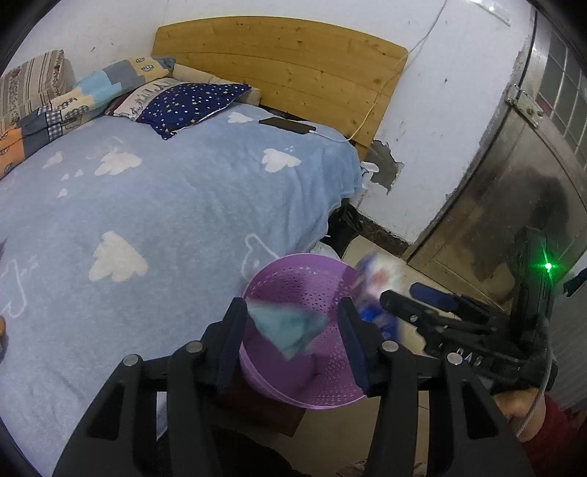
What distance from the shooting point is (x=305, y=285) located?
356mm

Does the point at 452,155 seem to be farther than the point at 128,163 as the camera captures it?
Yes

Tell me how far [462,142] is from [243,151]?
2.356ft

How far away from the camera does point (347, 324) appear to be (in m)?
0.093

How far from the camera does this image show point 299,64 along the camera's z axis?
1.972 feet

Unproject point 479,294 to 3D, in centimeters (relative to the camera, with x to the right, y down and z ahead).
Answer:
(93.3, 24.8, 81.9)

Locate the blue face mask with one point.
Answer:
(289, 326)

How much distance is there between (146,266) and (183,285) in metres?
0.059

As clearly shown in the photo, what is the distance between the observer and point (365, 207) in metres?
0.901

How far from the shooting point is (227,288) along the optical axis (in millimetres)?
288

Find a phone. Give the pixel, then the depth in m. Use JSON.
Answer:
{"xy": [286, 124], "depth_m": 0.601}

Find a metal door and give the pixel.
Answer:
(514, 183)

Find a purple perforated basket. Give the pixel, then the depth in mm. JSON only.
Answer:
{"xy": [293, 282], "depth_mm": 346}

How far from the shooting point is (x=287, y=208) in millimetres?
411

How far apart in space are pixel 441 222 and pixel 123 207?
0.990 meters

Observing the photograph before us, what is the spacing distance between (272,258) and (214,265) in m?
0.097

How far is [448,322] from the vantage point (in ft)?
0.391

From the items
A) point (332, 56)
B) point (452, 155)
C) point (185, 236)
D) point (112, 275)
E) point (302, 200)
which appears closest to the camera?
point (112, 275)

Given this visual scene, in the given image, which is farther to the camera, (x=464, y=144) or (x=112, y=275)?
(x=464, y=144)

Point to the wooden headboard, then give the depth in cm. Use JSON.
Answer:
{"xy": [278, 55], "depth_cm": 60.5}

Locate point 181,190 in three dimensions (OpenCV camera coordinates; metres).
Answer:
(-0.197, -0.095, 0.356)

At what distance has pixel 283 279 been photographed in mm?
334
